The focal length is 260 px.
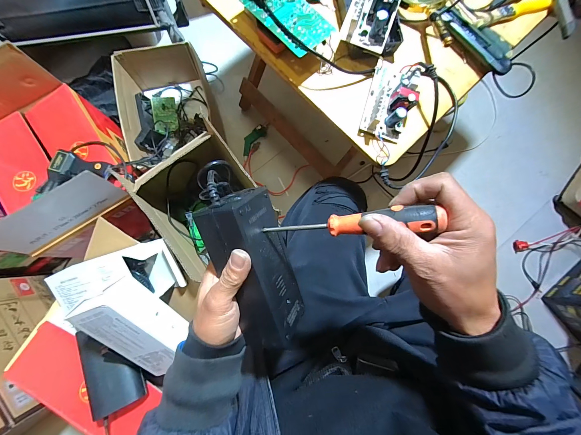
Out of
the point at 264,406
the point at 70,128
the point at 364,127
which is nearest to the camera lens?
the point at 264,406

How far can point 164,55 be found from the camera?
0.855m

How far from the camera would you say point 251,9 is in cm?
39.6

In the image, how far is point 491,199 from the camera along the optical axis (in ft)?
3.155

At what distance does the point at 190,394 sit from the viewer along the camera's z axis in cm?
26.0

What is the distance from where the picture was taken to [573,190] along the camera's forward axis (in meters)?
0.891

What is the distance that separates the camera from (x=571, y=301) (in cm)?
86.4

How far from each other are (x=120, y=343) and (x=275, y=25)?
0.620 m

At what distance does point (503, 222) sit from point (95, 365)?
131.8 centimetres

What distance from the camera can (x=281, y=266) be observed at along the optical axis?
0.304 m

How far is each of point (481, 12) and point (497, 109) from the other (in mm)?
726

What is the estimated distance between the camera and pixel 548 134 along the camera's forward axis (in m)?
0.955

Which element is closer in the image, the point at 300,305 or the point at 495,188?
the point at 300,305

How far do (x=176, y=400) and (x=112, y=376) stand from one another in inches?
17.29

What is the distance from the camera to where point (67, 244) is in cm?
68.1

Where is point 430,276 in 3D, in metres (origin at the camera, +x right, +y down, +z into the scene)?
(0.111, 0.046, 0.203)

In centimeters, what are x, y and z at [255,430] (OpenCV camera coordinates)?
(-3.5, 21.8, 26.4)

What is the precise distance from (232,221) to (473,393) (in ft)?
0.919

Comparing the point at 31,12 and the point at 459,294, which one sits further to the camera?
the point at 31,12

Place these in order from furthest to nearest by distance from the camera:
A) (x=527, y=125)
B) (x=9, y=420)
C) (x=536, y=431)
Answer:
1. (x=527, y=125)
2. (x=9, y=420)
3. (x=536, y=431)

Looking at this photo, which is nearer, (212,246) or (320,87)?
(212,246)

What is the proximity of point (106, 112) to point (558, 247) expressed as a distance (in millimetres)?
1633

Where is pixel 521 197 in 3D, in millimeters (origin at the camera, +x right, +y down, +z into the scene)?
(851, -73, 948)
